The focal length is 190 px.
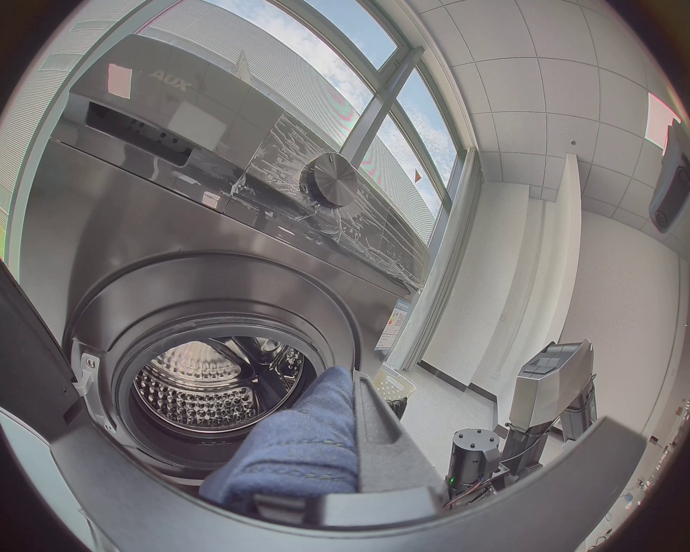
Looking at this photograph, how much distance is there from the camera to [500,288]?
1811mm

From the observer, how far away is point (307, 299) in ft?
0.736

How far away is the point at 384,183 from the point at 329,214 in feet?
4.197

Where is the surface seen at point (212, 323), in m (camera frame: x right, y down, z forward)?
(-0.129, 0.046, 0.156)

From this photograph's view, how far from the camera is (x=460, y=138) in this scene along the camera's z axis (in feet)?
5.802

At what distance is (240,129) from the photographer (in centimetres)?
11.7

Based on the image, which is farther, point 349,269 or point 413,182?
point 413,182

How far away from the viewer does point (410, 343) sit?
70.06 inches

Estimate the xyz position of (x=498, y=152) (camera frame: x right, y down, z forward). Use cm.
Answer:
(191.3, -153.3, 162.9)

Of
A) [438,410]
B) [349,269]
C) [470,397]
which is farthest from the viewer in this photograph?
[470,397]

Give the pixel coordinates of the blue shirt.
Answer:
[303, 446]

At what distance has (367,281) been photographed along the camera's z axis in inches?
10.62

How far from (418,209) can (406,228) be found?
5.327 feet

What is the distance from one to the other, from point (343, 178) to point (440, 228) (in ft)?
7.008

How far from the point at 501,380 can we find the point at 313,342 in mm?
2603

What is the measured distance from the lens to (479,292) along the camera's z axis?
1.959m

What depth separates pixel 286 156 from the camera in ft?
0.493

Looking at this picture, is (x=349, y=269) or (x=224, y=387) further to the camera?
(x=224, y=387)
